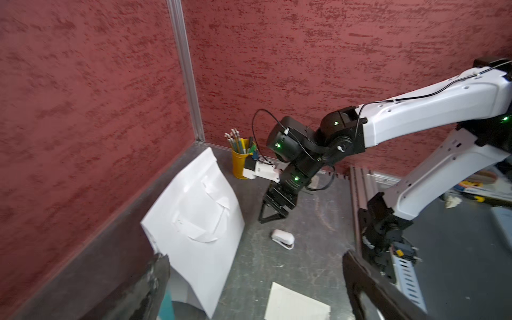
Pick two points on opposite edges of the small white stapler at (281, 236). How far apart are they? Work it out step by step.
Physical size ~ 6.2 cm
Edge pixels: (273, 231), (293, 244)
Size in the image = sqrt((293 - 273)**2 + (244 - 231)**2) = 24 px
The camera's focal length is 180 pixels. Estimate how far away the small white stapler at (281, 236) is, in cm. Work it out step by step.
Depth = focal length * physical size / size in the image = 180 * 6.2 / 24 = 46.5 cm
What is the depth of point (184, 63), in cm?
73.3
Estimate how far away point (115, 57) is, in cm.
49.3
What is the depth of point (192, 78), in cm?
77.9
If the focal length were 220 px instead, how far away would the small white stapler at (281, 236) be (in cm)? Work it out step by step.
Depth = focal length * physical size / size in the image = 220 * 6.2 / 24 = 56.8 cm
